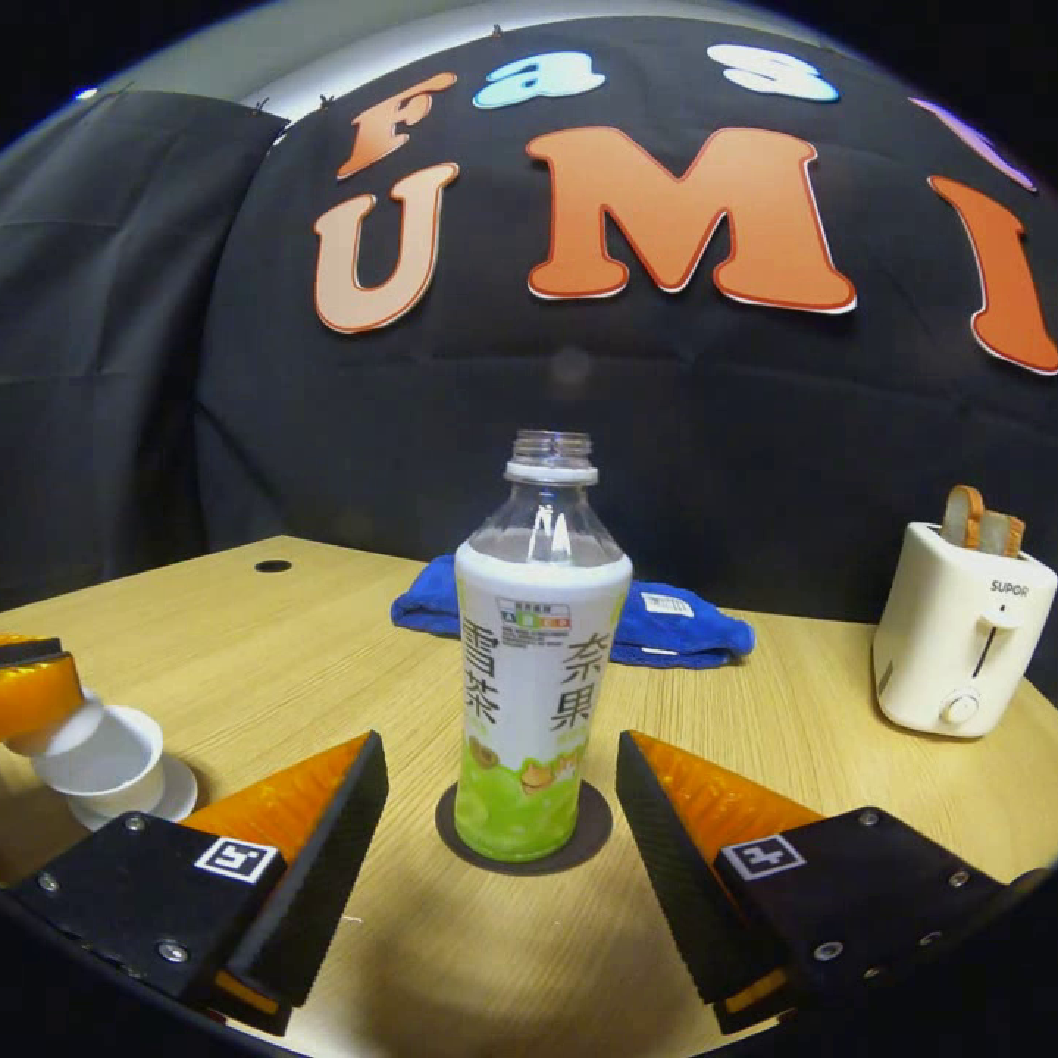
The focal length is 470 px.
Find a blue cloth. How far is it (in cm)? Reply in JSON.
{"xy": [676, 625], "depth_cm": 38.2}
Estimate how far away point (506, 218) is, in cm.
45.7
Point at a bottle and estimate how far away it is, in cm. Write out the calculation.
Position in the image: (540, 661)
Opposite edges: (462, 646), (612, 646)
Apparent size = 612 - 462 = 150 px
Actual size ≈ 4.4 cm
Distance = focal length * actual size / apparent size = 470 * 4.4 / 150 = 13.8 cm
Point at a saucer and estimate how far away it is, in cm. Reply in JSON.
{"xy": [177, 801], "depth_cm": 16.4}
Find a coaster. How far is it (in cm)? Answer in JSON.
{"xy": [595, 838], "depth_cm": 18.4}
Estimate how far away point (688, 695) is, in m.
0.32
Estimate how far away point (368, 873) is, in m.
0.16
